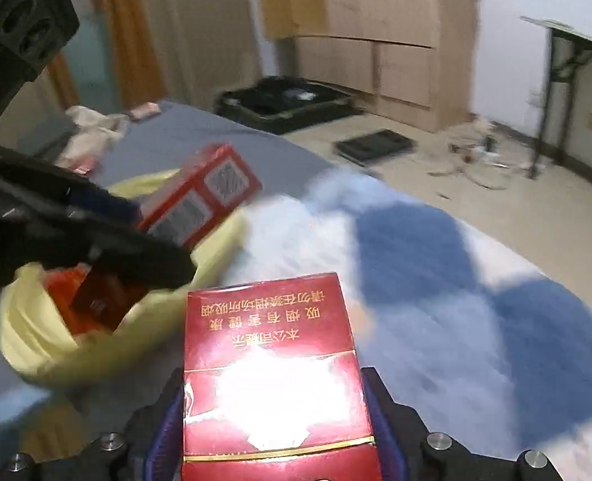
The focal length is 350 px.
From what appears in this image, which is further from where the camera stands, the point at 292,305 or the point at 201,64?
the point at 201,64

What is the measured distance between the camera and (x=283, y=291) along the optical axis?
132 mm

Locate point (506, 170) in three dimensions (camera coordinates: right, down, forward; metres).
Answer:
(1.005, -0.362, 1.412)

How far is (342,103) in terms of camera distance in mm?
1861

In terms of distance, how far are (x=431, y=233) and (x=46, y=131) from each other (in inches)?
38.59

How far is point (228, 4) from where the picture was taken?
178.1 centimetres

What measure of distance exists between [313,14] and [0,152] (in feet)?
7.454

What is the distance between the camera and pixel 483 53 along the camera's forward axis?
1577mm

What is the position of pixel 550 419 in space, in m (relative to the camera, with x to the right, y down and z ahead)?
(0.149, 0.094, 0.137)

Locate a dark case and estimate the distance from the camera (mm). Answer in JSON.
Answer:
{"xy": [287, 103], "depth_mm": 1793}

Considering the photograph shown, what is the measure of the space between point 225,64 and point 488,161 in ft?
5.416

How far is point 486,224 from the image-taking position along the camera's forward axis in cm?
113.3

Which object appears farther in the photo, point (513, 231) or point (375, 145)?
point (375, 145)

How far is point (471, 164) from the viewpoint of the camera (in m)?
1.460

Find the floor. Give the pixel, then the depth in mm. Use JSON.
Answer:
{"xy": [438, 150], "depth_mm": 1560}

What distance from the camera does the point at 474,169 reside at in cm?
142.0

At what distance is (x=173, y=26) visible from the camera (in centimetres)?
166.8

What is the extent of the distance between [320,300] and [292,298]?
0.42 inches

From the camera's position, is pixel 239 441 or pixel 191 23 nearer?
pixel 239 441

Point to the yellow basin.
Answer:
(102, 363)
